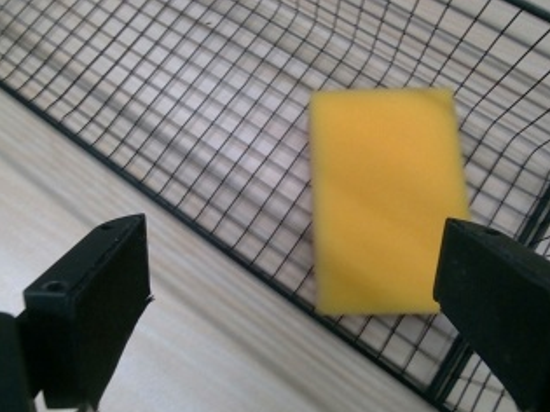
The yellow sponge near (386, 199) has a depth from the camera of 177mm.
Taking depth into account, the yellow sponge near (386, 199) and point (247, 46) are 132mm apart.
In this image, the depth of point (247, 46) is roughly 235mm.
distance from point (510, 297) to point (41, 56) is roughly 280mm
The camera is separated from point (510, 297) by 74mm.
